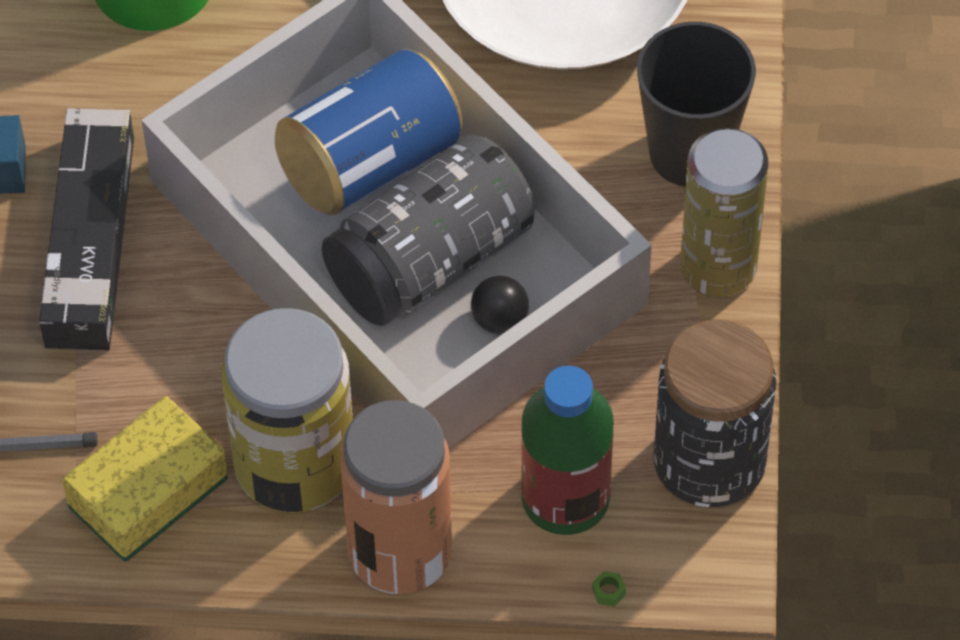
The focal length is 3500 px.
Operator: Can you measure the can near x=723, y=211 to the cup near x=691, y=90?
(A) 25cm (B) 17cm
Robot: B
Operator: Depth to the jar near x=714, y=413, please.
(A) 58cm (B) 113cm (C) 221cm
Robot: C
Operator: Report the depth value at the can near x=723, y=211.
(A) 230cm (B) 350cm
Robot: A
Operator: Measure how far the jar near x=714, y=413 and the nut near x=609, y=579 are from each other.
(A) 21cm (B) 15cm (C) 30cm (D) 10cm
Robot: B
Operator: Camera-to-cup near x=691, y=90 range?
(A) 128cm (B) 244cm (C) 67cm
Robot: B
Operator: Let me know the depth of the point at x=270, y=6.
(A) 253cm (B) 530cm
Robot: A
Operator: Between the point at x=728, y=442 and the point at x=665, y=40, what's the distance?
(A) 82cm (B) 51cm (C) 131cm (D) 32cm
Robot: D
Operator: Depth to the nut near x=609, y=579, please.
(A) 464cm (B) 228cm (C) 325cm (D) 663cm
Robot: B
